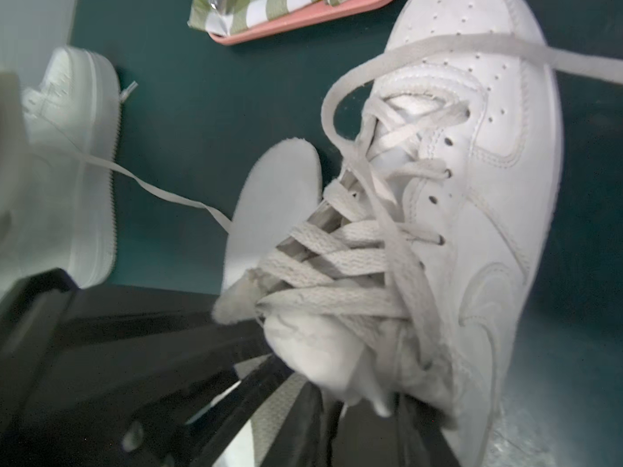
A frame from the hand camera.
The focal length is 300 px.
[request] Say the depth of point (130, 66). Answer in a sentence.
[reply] In camera coordinates, point (130, 66) has a depth of 425 mm.
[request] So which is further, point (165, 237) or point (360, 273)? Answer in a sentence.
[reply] Between point (165, 237) and point (360, 273), the object deeper in the scene is point (165, 237).
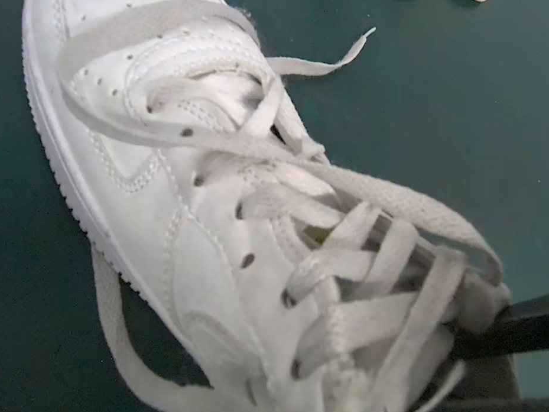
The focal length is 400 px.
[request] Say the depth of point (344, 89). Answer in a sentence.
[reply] In camera coordinates, point (344, 89) has a depth of 239 mm.
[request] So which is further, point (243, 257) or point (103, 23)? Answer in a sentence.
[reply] Between point (243, 257) and point (103, 23), the object deeper in the scene is point (103, 23).
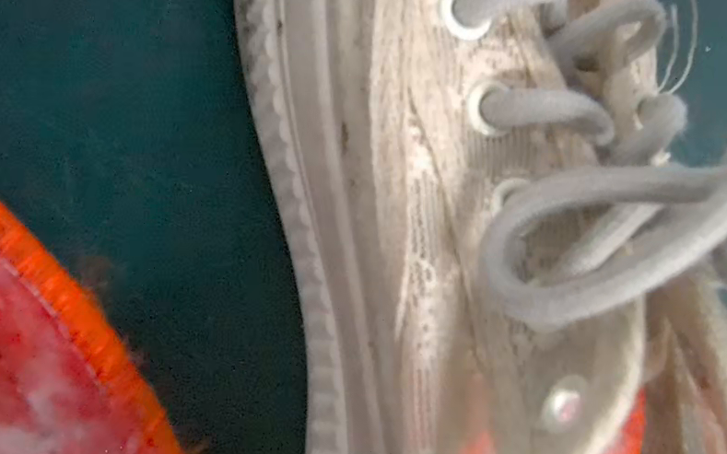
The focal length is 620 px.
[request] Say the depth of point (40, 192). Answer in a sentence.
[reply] In camera coordinates, point (40, 192) has a depth of 114 mm.
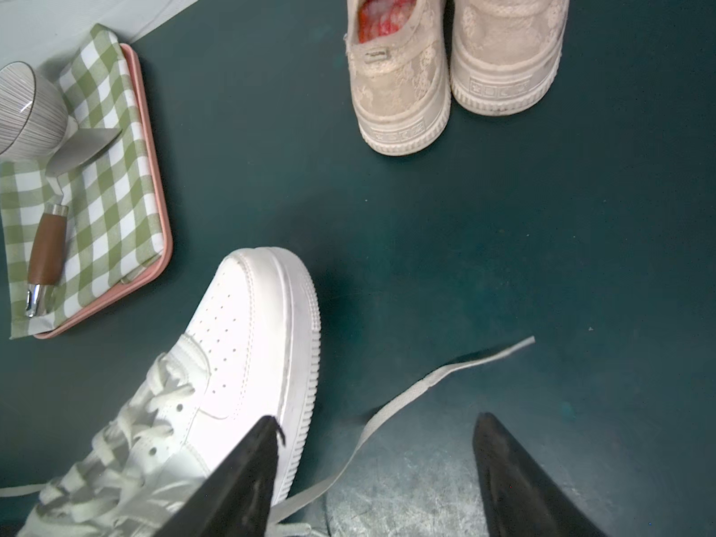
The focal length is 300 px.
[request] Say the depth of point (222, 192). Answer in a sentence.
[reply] In camera coordinates, point (222, 192) has a depth of 324 mm.
